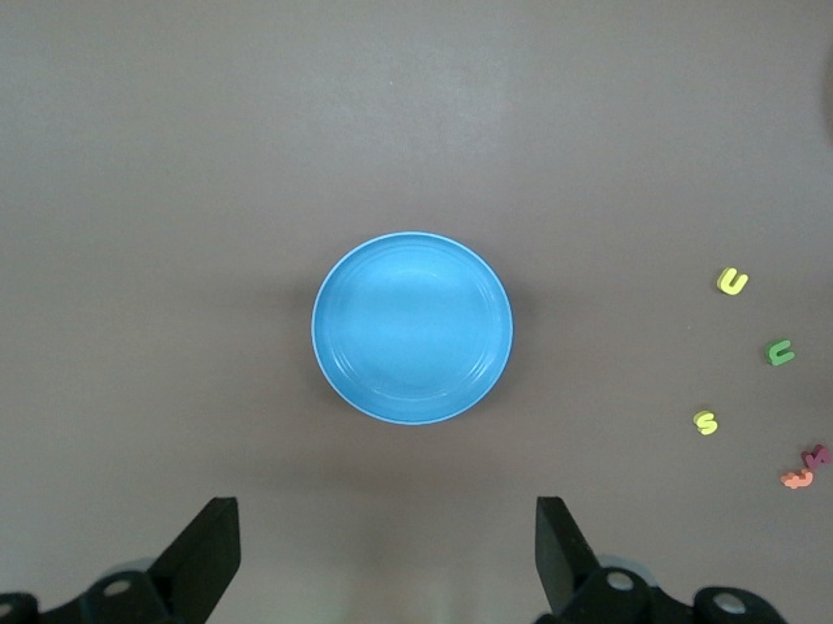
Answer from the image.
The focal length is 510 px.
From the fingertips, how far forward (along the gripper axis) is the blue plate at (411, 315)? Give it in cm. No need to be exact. Close to 35 centimeters.
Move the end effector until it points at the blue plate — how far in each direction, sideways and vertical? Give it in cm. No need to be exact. 0 centimeters right and 3 centimeters up to line up with the blue plate.
